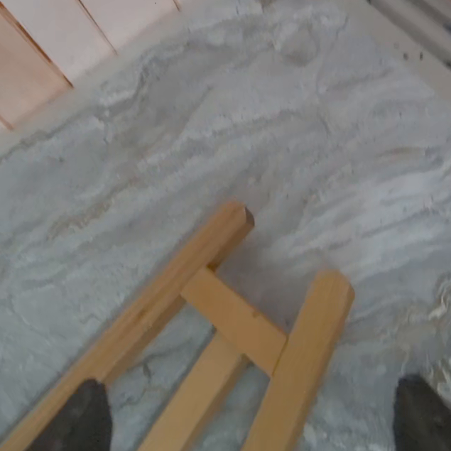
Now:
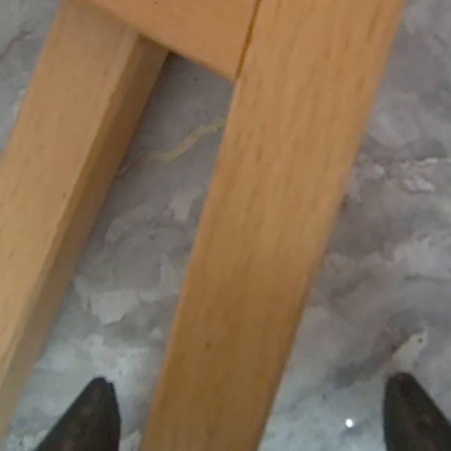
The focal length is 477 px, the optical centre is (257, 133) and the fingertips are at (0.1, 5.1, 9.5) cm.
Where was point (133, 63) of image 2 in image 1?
[236, 363]
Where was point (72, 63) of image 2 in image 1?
[214, 358]
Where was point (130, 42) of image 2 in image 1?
[237, 355]
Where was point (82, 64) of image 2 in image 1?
[217, 360]
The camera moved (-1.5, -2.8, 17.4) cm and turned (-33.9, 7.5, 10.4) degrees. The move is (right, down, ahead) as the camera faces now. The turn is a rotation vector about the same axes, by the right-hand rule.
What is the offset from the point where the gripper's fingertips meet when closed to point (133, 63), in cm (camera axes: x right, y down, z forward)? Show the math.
Same point in image 1: (236, 363)
Lens distortion: small, but non-square pixels can throw off triangulation
Estimated depth ~ 8.9 cm
Right of the camera = (x - centre x) * depth / focal length = (133 - 257) * 8.9 / 477 = -2.3 cm
Down from the camera = (y - centre y) * depth / focal length = (63 - 133) * 8.9 / 477 = -1.3 cm
Offset = (right, down, depth) - fingertips = (-2.3, -1.3, 8.9) - (0.1, 5.1, 9.5) = (-2.4, -6.4, -0.6) cm
Would the fingertips close on that exact spot? no
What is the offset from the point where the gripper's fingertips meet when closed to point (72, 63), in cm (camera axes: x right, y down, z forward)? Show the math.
Same point in image 1: (214, 358)
Lens distortion: small, but non-square pixels can throw off triangulation
Estimated depth ~ 9.2 cm
Right of the camera = (x - centre x) * depth / focal length = (72 - 257) * 9.2 / 477 = -3.6 cm
Down from the camera = (y - centre y) * depth / focal length = (63 - 133) * 9.2 / 477 = -1.4 cm
Offset = (right, down, depth) - fingertips = (-3.6, -1.4, 9.2) - (0.1, 5.1, 9.5) = (-3.7, -6.5, -0.3) cm
Would the fingertips close on that exact spot? no
